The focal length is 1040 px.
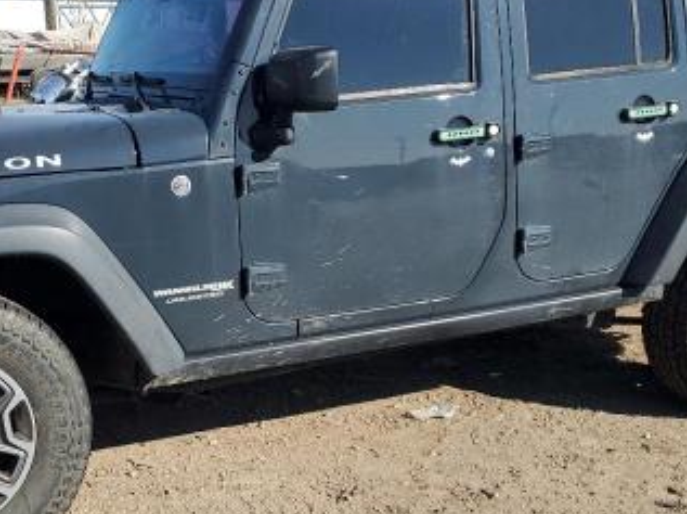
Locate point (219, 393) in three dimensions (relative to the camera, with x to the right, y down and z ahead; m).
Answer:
(-0.57, 0.63, 4.78)

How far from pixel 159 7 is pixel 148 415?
174cm

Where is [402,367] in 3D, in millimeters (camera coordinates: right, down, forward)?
(279, 538, 5141)

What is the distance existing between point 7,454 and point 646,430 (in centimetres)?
261

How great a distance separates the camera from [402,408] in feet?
15.1

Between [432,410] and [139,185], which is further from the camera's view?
[432,410]

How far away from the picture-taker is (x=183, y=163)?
131 inches

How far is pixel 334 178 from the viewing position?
141 inches

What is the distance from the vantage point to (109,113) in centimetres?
354

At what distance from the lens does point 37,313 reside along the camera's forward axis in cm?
359

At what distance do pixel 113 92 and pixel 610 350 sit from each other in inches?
114

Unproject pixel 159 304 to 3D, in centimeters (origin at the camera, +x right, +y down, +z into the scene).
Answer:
(-61, 16, 338)

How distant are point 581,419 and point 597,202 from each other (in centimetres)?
97

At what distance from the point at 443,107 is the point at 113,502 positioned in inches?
72.7

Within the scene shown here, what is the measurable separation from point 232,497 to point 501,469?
3.39ft

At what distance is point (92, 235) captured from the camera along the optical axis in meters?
3.20

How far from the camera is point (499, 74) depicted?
3.88 meters

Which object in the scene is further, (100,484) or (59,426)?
(100,484)

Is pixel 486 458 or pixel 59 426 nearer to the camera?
pixel 59 426

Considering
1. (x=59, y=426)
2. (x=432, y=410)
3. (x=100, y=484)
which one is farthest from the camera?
(x=432, y=410)

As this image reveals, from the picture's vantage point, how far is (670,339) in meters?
4.43

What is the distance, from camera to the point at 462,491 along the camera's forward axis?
12.6ft

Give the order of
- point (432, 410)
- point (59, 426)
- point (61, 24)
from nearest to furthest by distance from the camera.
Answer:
1. point (59, 426)
2. point (432, 410)
3. point (61, 24)
